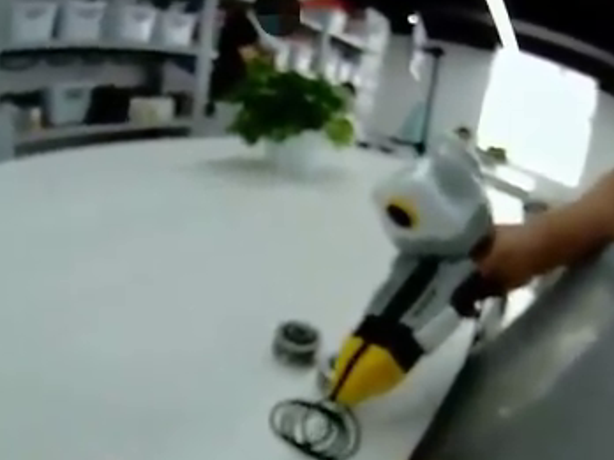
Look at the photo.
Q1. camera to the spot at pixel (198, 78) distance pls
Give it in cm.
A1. About 237.8 centimetres.

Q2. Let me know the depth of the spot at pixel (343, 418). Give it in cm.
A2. About 25.0 centimetres.

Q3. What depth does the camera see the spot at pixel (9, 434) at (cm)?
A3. About 16.0 centimetres.

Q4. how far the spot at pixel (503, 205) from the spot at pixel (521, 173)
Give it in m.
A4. About 3.698 metres.

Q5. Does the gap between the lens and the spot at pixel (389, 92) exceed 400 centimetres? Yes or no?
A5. Yes.

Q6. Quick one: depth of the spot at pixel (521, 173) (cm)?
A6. About 439.0 centimetres.

